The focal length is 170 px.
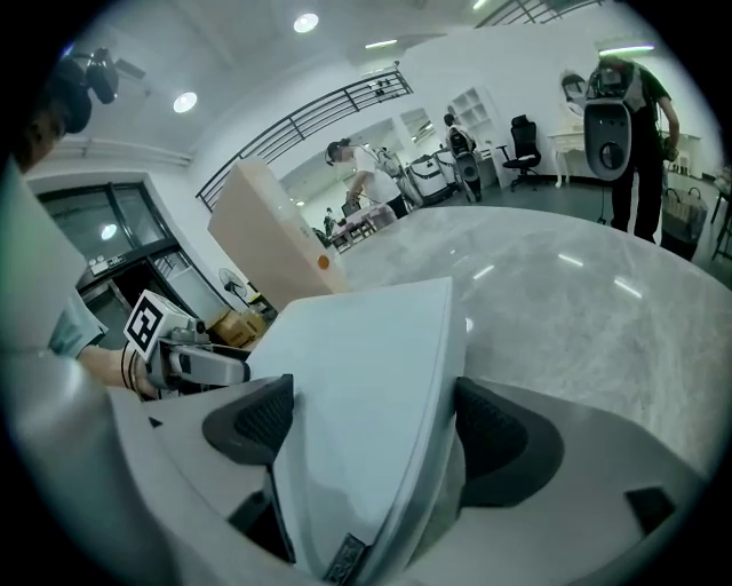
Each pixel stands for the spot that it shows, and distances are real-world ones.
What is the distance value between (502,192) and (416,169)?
1880 millimetres

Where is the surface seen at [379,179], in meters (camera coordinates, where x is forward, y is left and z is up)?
(1.504, -0.091, 1.137)

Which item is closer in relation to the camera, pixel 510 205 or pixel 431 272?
pixel 431 272

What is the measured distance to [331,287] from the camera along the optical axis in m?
0.328

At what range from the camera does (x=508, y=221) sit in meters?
0.263

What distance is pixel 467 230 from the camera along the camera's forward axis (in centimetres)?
32.2

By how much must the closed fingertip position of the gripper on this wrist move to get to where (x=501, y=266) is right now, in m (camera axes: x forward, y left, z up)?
(0.095, -0.188, 0.093)

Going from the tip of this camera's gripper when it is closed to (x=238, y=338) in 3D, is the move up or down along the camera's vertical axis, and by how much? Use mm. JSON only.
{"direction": "down", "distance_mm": 715}

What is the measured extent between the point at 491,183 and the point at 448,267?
13.650 ft

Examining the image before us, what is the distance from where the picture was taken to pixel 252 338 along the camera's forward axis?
2678 mm

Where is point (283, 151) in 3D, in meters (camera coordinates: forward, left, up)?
(3.179, 2.087, 3.452)

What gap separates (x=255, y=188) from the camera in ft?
0.738

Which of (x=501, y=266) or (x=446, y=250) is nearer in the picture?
(x=501, y=266)

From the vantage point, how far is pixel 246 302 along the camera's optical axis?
332.5 cm

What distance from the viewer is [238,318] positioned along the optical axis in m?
2.577

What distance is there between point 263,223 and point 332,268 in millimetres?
153

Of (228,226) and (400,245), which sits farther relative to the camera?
(400,245)

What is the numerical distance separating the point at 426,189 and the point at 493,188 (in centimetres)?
141.6

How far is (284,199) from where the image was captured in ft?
0.863

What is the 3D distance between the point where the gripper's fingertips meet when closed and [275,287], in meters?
0.363

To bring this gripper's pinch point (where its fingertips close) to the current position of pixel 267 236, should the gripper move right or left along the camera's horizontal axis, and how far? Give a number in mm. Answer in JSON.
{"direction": "left", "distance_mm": 184}

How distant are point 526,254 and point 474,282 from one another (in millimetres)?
92

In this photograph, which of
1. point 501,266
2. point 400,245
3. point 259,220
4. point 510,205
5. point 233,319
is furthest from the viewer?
point 233,319

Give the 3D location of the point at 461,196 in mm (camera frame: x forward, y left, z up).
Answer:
(3076, -1916, 2070)

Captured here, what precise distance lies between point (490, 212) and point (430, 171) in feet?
12.912

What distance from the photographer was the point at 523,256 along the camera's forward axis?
0.190 metres

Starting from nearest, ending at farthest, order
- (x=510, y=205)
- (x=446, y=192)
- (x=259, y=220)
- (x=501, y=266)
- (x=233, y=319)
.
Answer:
(x=501, y=266) < (x=259, y=220) < (x=510, y=205) < (x=233, y=319) < (x=446, y=192)
